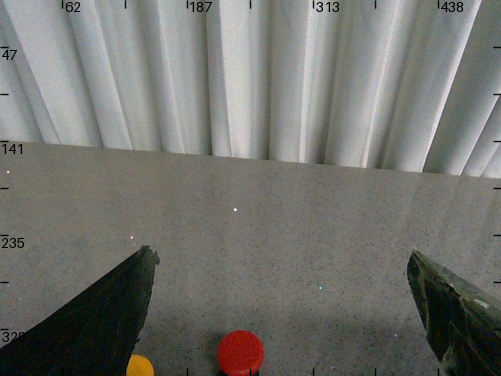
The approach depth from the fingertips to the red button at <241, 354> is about 6.8cm.
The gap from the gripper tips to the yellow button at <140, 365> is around 19.4cm.
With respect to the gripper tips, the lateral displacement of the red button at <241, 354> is 1.6cm to the left.
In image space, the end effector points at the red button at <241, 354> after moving down.
